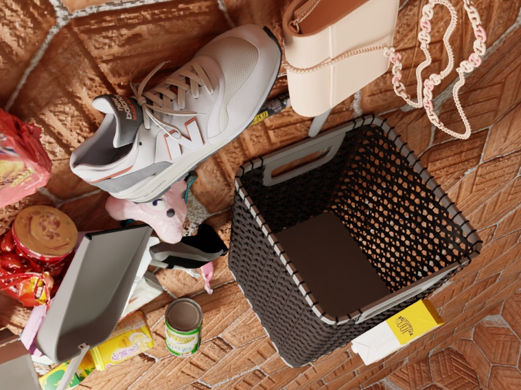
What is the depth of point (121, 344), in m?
1.001
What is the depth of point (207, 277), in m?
1.046
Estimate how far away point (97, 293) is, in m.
0.825
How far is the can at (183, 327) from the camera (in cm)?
113.0
